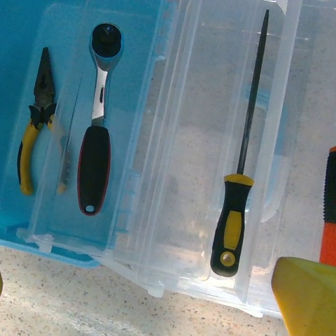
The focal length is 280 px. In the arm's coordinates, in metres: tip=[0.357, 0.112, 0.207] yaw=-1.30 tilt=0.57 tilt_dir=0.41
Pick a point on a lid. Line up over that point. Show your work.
Lid: at (187, 140)
Going straight down, the gripper lands at: (151, 224)
Error right in the picture ~ 0.039 m
Error up in the picture ~ 0.087 m
Picture right, in the arm's axes = (cos(yaw), sin(yaw)) = (cos(-1.30), sin(-1.30)) = (0.267, -0.964)
Picture up, in the arm's axes = (-sin(yaw), cos(yaw)) = (0.964, 0.267)
Move = error right * picture right + error up * picture up = 0.039 * (0.267, -0.964) + 0.087 * (0.964, 0.267) = (0.094, -0.014) m
New position = tip + move = (0.357, 0.112) + (0.094, -0.014) = (0.451, 0.098) m
Length of the move = sqrt(0.094**2 + (-0.014)**2) = 0.095 m
Lined up before the move (within 0.02 m)? 0.095 >= 0.02, so no
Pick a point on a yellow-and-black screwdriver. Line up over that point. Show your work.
Yellow-and-black screwdriver: at (230, 217)
Going straight down, the gripper lands at: (151, 224)
Error right in the picture ~ 0.050 m
Error up in the picture ~ 0.014 m
Picture right, in the arm's axes = (cos(yaw), sin(yaw)) = (cos(-1.30), sin(-1.30)) = (0.267, -0.964)
Picture up, in the arm's axes = (-sin(yaw), cos(yaw)) = (0.964, 0.267)
Move = error right * picture right + error up * picture up = 0.050 * (0.267, -0.964) + 0.014 * (0.964, 0.267) = (0.027, -0.044) m
New position = tip + move = (0.357, 0.112) + (0.027, -0.044) = (0.384, 0.068) m
Length of the move = sqrt(0.027**2 + (-0.044)**2) = 0.052 m
Lined up before the move (within 0.02 m)? 0.052 >= 0.02, so no
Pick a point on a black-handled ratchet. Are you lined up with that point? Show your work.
Black-handled ratchet: at (96, 154)
Going straight down, the gripper lands at: (151, 224)
Error right in the picture ~ -0.038 m
Error up in the picture ~ 0.059 m
Picture right, in the arm's axes = (cos(yaw), sin(yaw)) = (cos(-1.30), sin(-1.30)) = (0.267, -0.964)
Picture up, in the arm's axes = (-sin(yaw), cos(yaw)) = (0.964, 0.267)
Move = error right * picture right + error up * picture up = -0.038 * (0.267, -0.964) + 0.059 * (0.964, 0.267) = (0.047, 0.052) m
New position = tip + move = (0.357, 0.112) + (0.047, 0.052) = (0.404, 0.164) m
Length of the move = sqrt(0.047**2 + 0.052**2) = 0.070 m
Lined up (within 0.02 m)? 0.070 >= 0.02, so no
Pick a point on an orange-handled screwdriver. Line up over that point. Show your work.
Orange-handled screwdriver: at (334, 210)
Going straight down, the gripper lands at: (151, 224)
Error right in the picture ~ 0.110 m
Error up in the picture ~ 0.017 m
Picture right, in the arm's axes = (cos(yaw), sin(yaw)) = (cos(-1.30), sin(-1.30)) = (0.267, -0.964)
Picture up, in the arm's axes = (-sin(yaw), cos(yaw)) = (0.964, 0.267)
Move = error right * picture right + error up * picture up = 0.110 * (0.267, -0.964) + 0.017 * (0.964, 0.267) = (0.046, -0.102) m
New position = tip + move = (0.357, 0.112) + (0.046, -0.102) = (0.403, 0.010) m
Length of the move = sqrt(0.046**2 + (-0.102)**2) = 0.112 m
Lined up before the move (within 0.02 m)? 0.112 >= 0.02, so no
